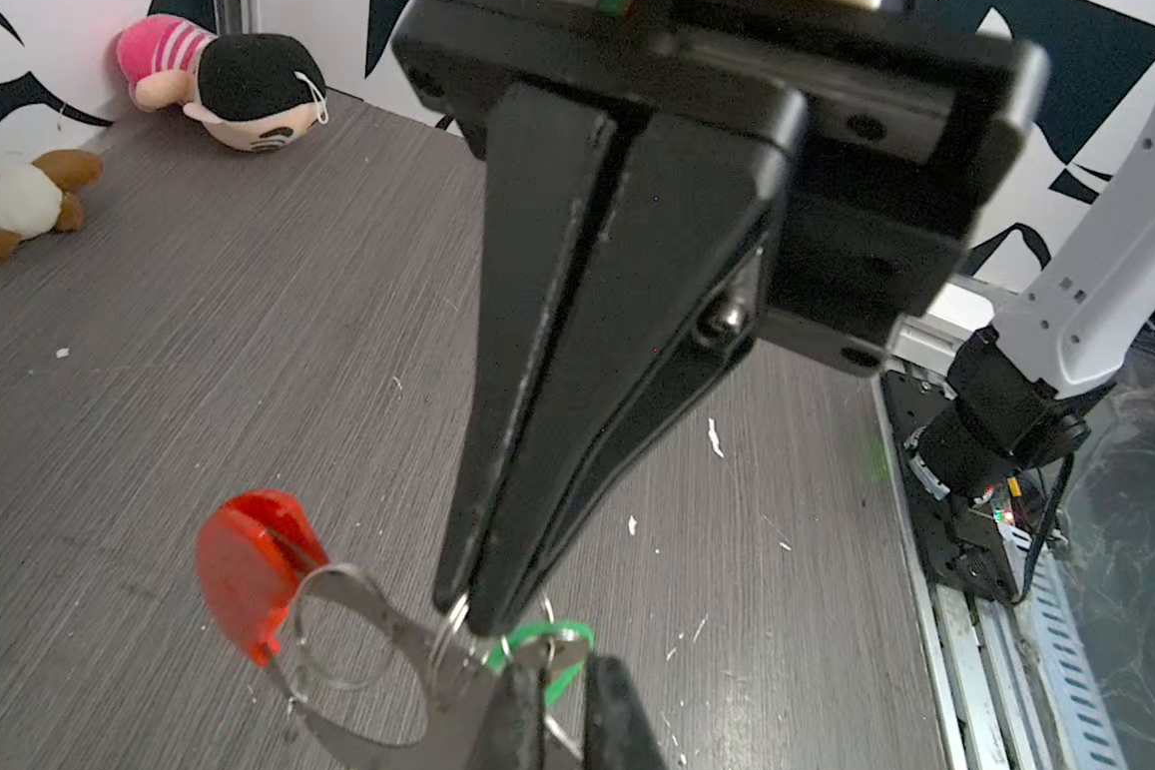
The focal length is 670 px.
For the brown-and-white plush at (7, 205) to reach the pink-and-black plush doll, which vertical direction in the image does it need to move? Up
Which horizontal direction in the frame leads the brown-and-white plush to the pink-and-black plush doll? Right
